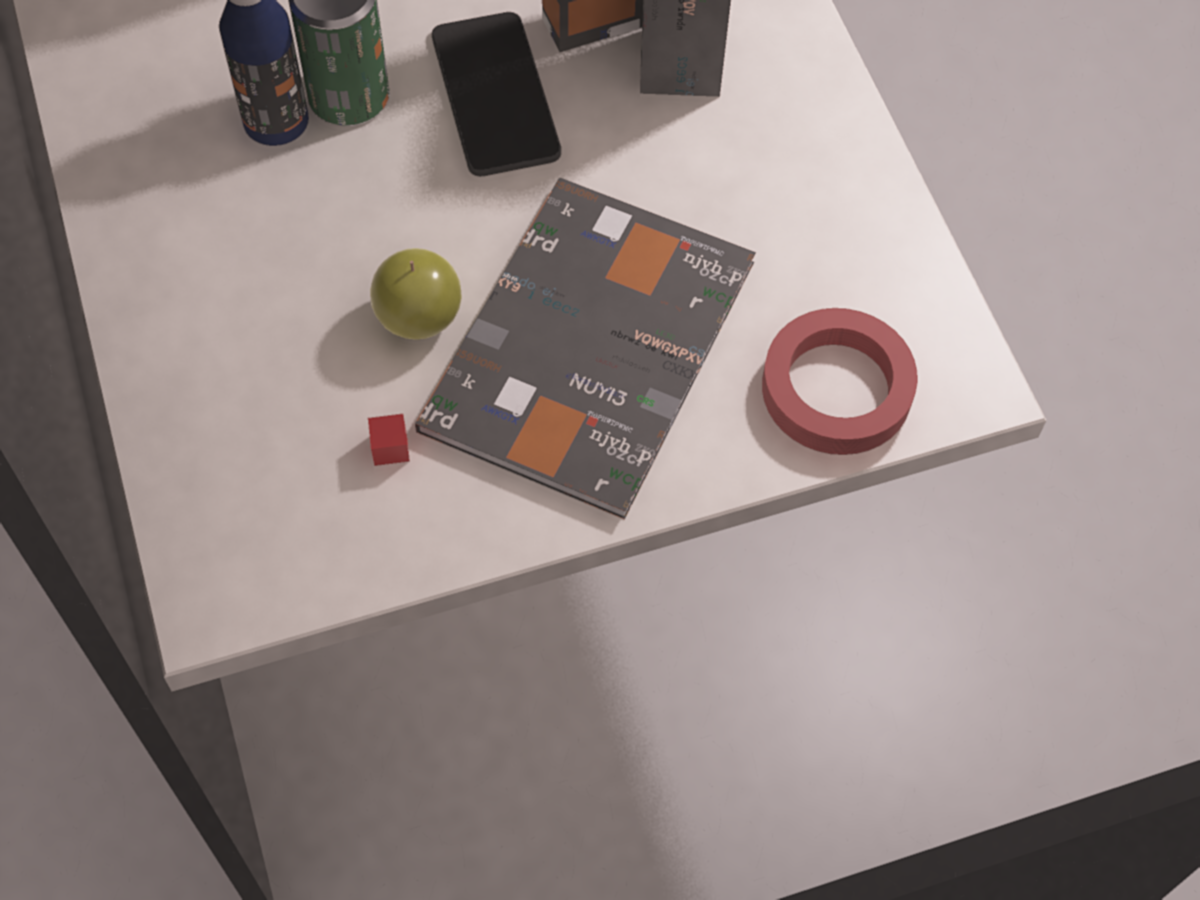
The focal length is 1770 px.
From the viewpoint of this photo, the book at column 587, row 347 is 1.31 metres away.
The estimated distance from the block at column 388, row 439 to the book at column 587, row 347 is 0.17 metres.
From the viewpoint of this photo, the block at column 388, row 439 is 1.25 metres away.
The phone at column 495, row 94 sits 1.43 metres from the camera.
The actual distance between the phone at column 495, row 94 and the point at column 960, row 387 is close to 0.44 metres.
